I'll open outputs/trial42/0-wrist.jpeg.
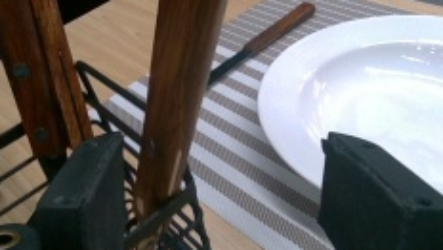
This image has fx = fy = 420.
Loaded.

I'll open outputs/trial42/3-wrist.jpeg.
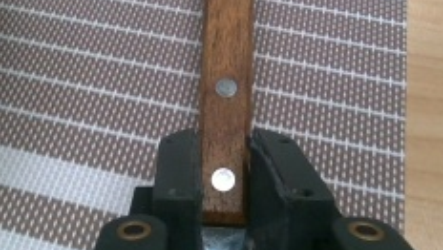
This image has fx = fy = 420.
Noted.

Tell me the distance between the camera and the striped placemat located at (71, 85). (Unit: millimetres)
~126 mm

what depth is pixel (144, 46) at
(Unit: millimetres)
~135 mm

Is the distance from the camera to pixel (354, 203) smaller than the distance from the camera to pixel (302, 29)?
Yes

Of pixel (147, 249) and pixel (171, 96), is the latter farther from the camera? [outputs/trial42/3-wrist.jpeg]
Yes

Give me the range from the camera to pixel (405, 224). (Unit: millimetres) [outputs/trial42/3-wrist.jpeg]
~112 mm

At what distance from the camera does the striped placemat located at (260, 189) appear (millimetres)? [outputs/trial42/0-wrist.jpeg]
~289 mm

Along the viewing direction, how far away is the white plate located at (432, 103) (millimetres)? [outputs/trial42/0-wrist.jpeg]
~323 mm

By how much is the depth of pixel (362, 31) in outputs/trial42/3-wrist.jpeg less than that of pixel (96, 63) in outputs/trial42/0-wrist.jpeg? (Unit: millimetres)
299 mm

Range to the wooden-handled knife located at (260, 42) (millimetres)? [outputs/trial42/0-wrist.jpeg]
~413 mm

